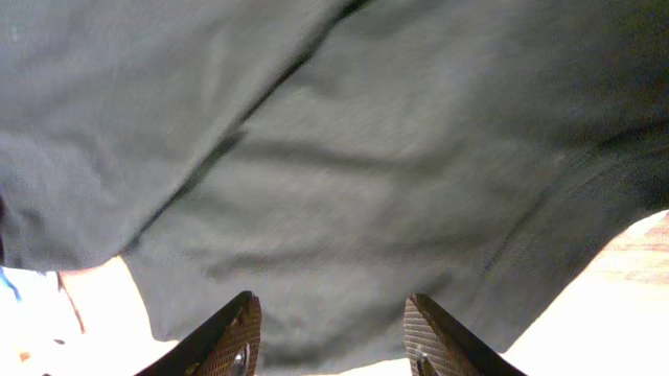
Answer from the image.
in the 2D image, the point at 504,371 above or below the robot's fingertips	below
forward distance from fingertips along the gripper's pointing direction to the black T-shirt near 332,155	89 mm
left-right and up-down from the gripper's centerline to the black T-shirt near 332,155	right by 0 mm, up by 15 mm
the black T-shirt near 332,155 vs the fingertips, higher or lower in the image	higher
